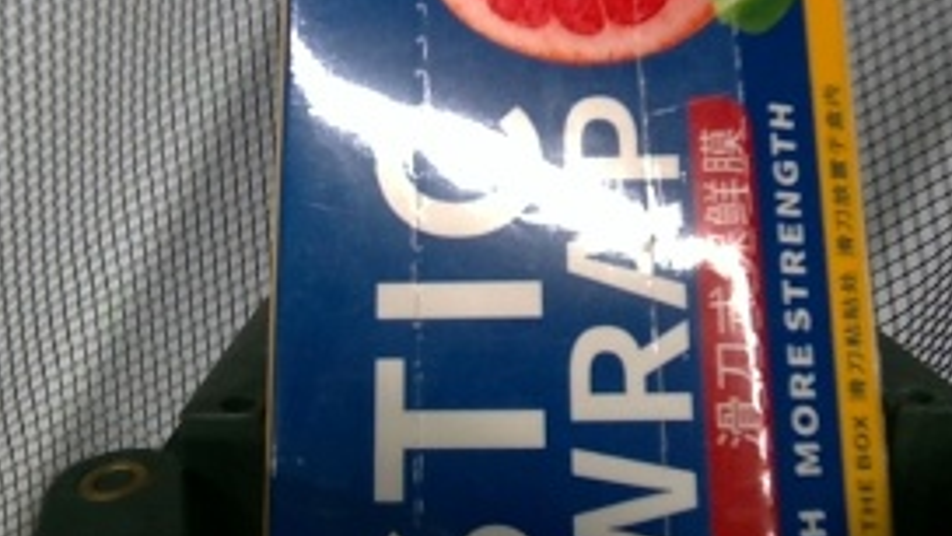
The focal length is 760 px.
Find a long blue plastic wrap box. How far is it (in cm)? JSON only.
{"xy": [561, 383], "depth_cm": 7.2}
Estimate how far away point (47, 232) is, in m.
0.20
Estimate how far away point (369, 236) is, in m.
0.07
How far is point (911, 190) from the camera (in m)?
0.17
